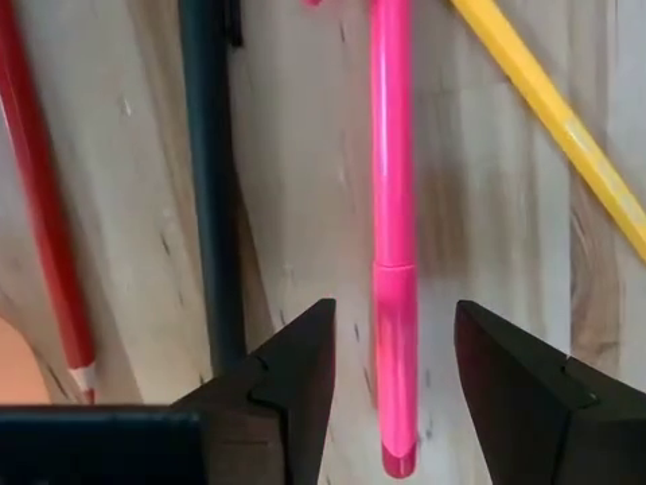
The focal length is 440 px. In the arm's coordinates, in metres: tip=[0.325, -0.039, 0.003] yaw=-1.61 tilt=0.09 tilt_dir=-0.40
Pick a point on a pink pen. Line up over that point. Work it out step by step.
Pink pen: at (395, 229)
Spot straight below the gripper: (402, 318)
Offset right in the picture ≈ -0.002 m
Offset up in the picture ≈ 0.023 m
Picture right, in the arm's axes = (cos(yaw), sin(yaw)) = (cos(-1.61), sin(-1.61)) = (-0.039, -0.999)
Picture up, in the arm's axes = (-sin(yaw), cos(yaw)) = (0.999, -0.039)
Move = offset right × picture right + offset up × picture up = -0.002 × (-0.039, -0.999) + 0.023 × (0.999, -0.039) = (0.023, 0.001) m
Target = tip + move = (0.325, -0.039) + (0.023, 0.001) = (0.348, -0.038) m
Distance to move = √(0.023² + 0.001²) = 0.023 m
Lined up already (within 0.02 m)? 0.023 ≥ 0.02, so no
